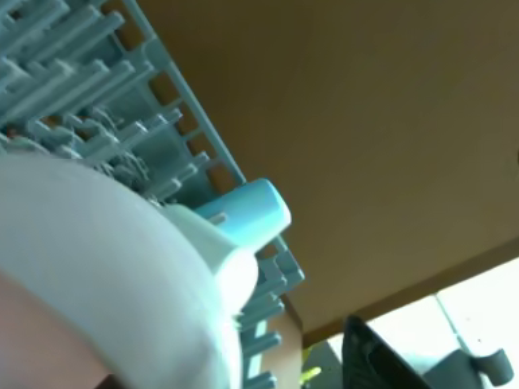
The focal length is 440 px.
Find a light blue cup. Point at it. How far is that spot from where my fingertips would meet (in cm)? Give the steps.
Where the fingertips would meet: pixel (261, 341), depth ≈ 9.5 cm
Light blue cup: pixel (248, 211), depth ≈ 44.1 cm
Forward = object depth - fingertip depth = 44.1 - 9.5 = 34.6 cm
Right of the fingertips ≈ -1.7 cm
Down from the fingertips ≈ -0.8 cm
Total distance = sqrt(forward^2 + right^2 + down^2) = sqrt(34.6^2 + (-1.7)^2 + (-0.8)^2) = 34.7 cm
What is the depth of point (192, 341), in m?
0.084
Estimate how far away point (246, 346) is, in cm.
38.7
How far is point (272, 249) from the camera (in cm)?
53.3
